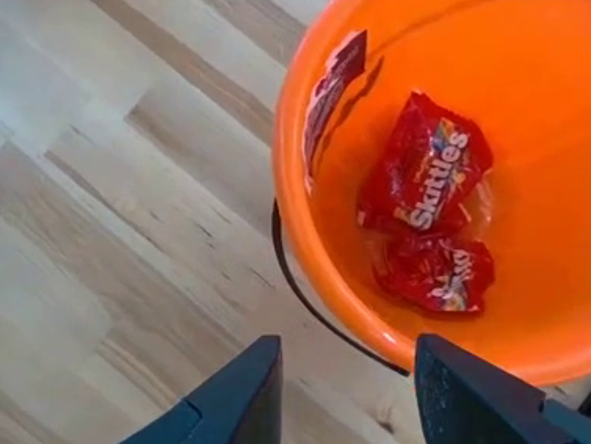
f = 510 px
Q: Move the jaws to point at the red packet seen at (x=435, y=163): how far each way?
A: right 6.1 cm; up 1.0 cm
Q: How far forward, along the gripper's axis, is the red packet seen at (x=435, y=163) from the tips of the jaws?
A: 19.5 cm
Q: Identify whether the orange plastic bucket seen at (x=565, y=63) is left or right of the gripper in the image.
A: right
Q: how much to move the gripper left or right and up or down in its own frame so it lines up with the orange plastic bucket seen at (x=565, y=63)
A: right 10.2 cm; up 6.2 cm
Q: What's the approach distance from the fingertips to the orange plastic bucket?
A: 14.3 cm
